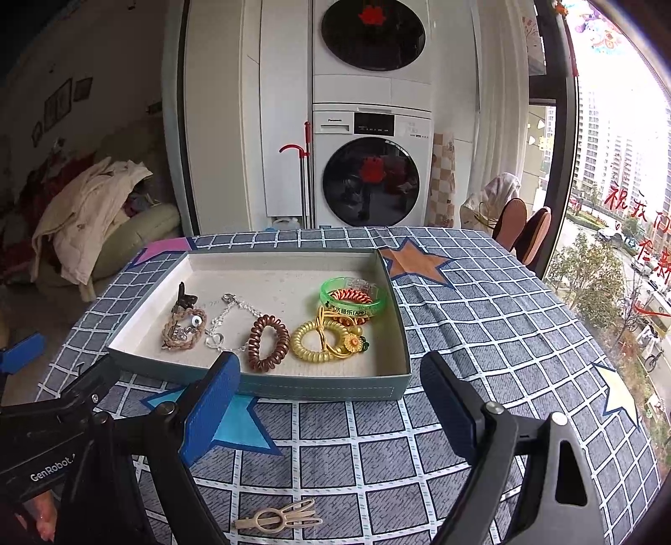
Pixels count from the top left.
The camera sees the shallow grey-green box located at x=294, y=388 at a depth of 18.4 cm.
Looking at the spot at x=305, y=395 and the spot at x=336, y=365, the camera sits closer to the spot at x=305, y=395.
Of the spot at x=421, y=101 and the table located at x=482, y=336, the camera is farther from the spot at x=421, y=101.
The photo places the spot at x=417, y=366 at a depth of 22.4 cm.
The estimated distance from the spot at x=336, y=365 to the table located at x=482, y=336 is 16.9 cm.
